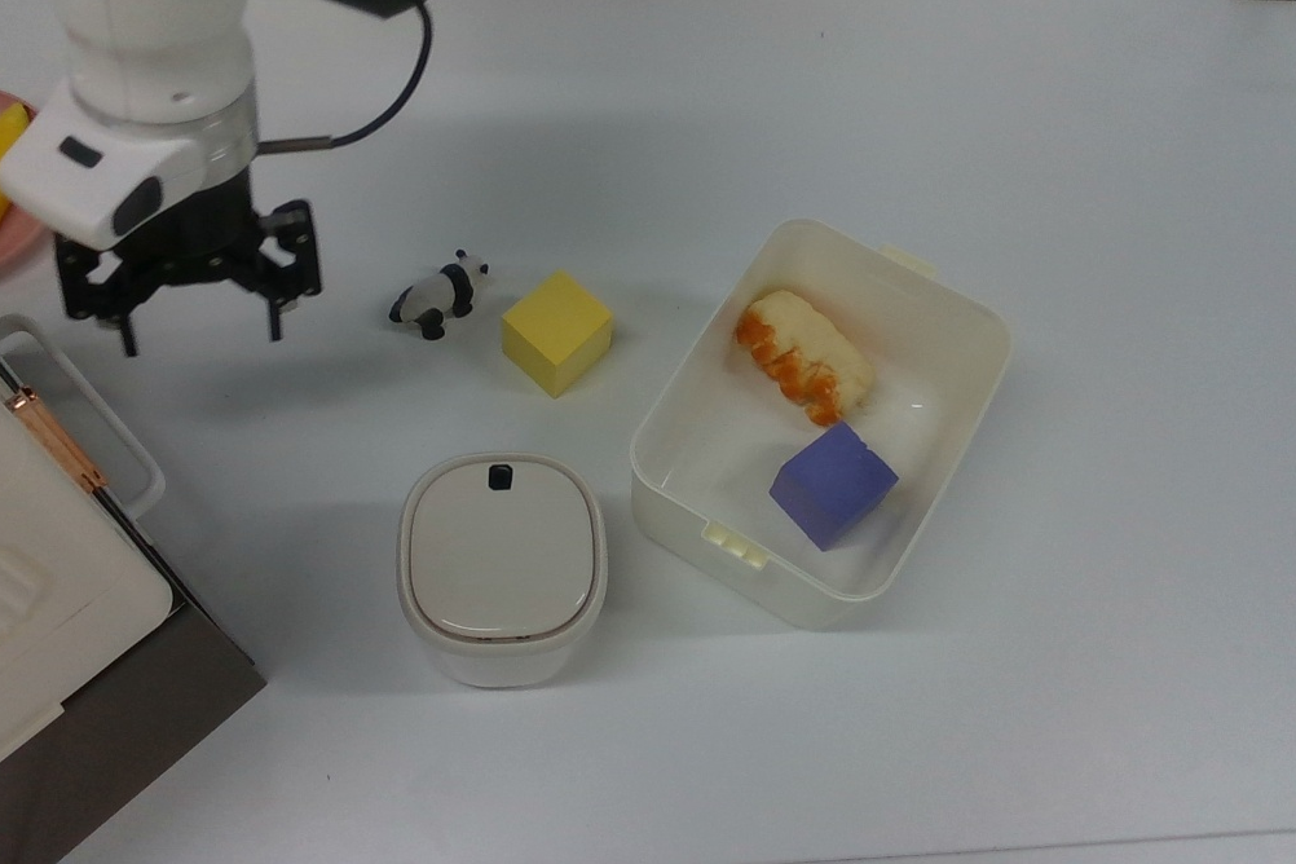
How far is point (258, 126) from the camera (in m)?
0.59
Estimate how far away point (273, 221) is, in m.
0.67
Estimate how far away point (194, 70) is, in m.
0.52
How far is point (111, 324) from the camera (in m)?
0.70
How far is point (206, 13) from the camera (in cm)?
49.7
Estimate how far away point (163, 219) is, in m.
0.59
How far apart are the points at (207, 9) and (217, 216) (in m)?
0.14
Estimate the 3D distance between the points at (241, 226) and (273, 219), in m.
0.04
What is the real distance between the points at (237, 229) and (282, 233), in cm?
4.6
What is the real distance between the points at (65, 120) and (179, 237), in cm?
8.5
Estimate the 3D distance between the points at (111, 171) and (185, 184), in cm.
3.6
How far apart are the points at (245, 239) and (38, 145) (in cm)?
13.8
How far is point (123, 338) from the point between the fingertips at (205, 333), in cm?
5.0
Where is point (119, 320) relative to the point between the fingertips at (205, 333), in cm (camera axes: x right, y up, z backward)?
-3.5, 0.5, 5.0
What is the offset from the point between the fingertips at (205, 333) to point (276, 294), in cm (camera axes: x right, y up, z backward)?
5.4, 2.2, 3.3
